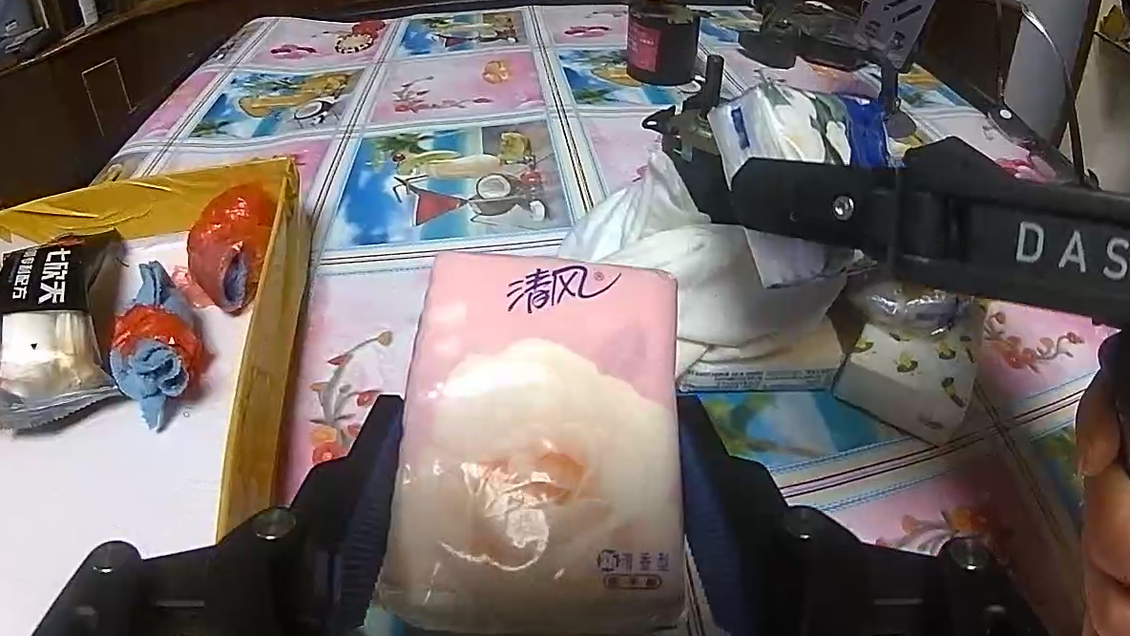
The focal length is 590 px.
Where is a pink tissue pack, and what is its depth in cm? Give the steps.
Location: (535, 432)
Opposite edges: (402, 439), (679, 454)
Span in the image = √((679 - 402)² + (454 - 439)²) = 277 px
True span ≈ 5.2 cm
Depth = focal length × true span / span in the image = 590 × 5.2 / 277 = 11.1 cm
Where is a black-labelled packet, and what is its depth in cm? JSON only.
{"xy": [44, 327], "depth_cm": 18.6}
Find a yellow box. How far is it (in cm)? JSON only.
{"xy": [256, 337], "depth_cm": 19.1}
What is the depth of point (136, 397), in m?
0.193
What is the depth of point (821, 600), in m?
0.060
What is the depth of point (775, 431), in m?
0.200
